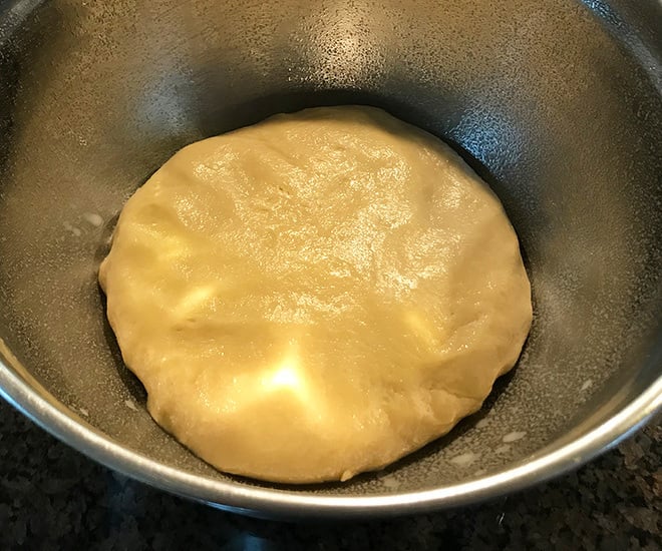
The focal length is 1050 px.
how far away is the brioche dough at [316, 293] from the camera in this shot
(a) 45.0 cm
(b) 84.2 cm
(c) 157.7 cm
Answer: (a)
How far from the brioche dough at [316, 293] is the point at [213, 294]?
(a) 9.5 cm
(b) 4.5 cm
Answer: (b)
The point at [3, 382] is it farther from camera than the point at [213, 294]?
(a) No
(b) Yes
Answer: (a)
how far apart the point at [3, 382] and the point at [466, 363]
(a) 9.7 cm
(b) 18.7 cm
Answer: (b)
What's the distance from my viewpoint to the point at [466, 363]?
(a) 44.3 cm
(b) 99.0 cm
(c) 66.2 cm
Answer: (a)
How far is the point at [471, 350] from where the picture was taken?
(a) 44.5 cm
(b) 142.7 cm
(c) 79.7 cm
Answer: (a)
